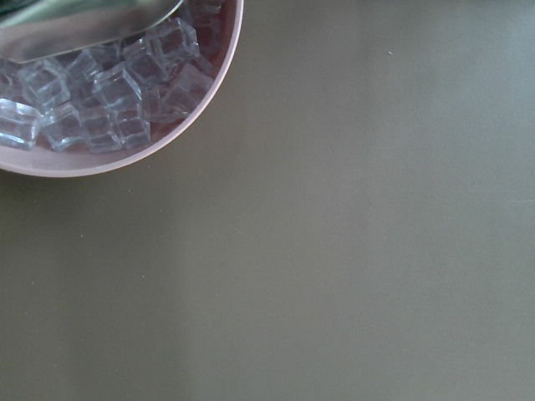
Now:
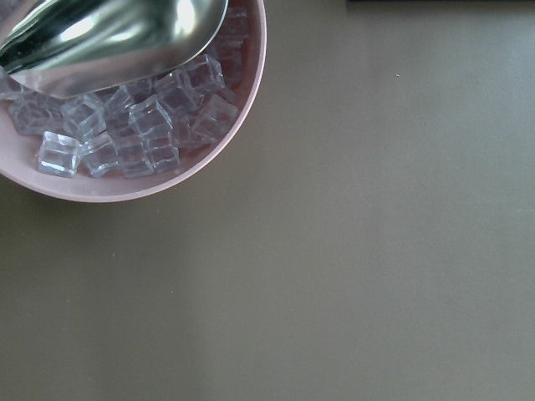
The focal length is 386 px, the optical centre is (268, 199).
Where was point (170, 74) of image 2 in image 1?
[141, 40]
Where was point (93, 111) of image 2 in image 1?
[54, 78]
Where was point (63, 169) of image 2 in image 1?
[21, 140]
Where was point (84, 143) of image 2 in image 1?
[44, 113]
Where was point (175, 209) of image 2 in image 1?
[148, 188]
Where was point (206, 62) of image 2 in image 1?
[178, 27]
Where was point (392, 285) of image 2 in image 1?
[376, 275]
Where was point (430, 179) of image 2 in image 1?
[420, 165]
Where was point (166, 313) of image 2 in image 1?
[137, 298]
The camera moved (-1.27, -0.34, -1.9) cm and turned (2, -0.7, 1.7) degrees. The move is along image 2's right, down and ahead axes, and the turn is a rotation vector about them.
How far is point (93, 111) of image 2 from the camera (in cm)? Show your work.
In image 1: (54, 78)
Lens distortion: small
Without the rotation = (54, 78) rotated by (-2, 0.7, -1.7) degrees = (59, 100)
Parallax in x = 59 - 93 = -34 px
Pixels from centre = 59 - 268 = -209 px
Depth = (focal length * move right - pixels from centre * move ahead) / parallax = (386 * (-1.27) - (-209) * (-1.9)) / (-34) = (-490.22 - 397.1) / (-34) = -887.32 / (-34) = 26.1 cm
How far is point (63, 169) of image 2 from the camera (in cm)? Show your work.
In image 1: (21, 140)
Lens distortion: small
Without the rotation = (21, 140) rotated by (-2, 0.7, -1.7) degrees = (27, 161)
Parallax in x = 27 - 63 = -36 px
Pixels from centre = 27 - 268 = -241 px
Depth = (focal length * move right - pixels from centre * move ahead) / parallax = (386 * (-1.27) - (-241) * (-1.9)) / (-36) = (-490.22 - 457.9) / (-36) = -948.12 / (-36) = 26.3 cm
